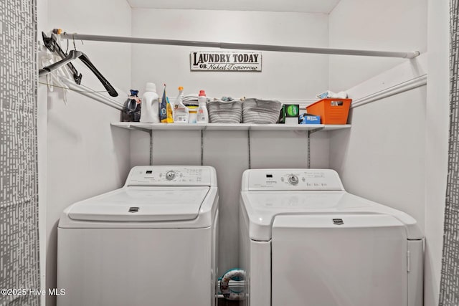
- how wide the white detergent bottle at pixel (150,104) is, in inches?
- Somewhere near 4.2in.
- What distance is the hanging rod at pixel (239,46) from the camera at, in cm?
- About 113.2cm from the camera.
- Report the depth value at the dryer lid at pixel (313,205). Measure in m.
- Maybe 1.210m.
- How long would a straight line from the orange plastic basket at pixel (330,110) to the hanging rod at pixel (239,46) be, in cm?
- roughly 80.6cm
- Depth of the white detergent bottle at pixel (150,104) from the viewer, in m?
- Roughly 1.590m.
